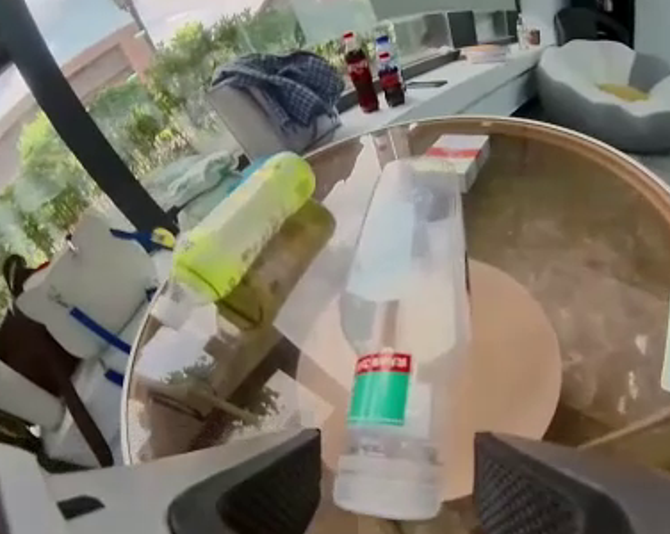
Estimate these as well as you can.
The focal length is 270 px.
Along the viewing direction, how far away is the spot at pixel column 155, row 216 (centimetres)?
63.4 cm
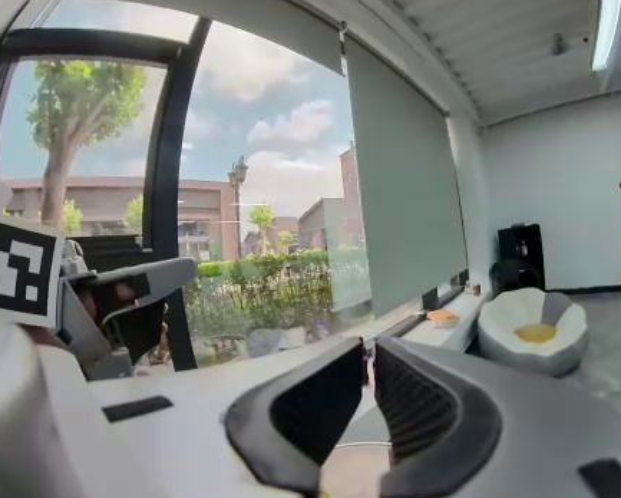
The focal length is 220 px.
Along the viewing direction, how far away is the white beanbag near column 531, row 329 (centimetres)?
105.5 cm
